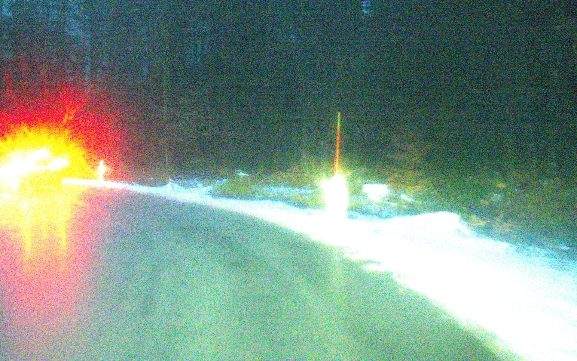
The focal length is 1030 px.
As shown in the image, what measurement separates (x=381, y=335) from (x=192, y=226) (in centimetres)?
1134

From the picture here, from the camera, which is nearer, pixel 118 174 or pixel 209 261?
pixel 209 261

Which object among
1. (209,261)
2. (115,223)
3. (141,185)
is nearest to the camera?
(209,261)

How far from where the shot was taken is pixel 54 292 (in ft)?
37.2

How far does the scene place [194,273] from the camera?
1289 cm

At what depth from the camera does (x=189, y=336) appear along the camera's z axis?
27.9ft

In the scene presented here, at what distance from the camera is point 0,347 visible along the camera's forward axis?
8115 millimetres

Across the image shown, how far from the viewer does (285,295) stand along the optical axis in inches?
420

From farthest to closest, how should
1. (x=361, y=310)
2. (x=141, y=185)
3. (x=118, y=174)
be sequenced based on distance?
(x=141, y=185), (x=118, y=174), (x=361, y=310)

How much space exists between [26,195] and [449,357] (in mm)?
29955

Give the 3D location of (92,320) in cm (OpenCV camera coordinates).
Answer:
(-178, 130, 941)

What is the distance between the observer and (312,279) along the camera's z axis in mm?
12177

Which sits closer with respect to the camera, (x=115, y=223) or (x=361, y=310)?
(x=361, y=310)

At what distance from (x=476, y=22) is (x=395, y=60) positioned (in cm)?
240

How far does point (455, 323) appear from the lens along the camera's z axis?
9168mm

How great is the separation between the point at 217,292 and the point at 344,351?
11.5ft

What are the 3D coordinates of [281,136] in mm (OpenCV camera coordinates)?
(-303, -2486, 63465)

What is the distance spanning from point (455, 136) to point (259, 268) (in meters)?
16.4

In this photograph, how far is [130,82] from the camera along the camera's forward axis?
57381 mm

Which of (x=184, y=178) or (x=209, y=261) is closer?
(x=209, y=261)

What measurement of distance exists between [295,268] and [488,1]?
1204cm

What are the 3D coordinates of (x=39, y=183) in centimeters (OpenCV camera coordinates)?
(-862, 24, 3595)

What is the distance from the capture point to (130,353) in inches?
310
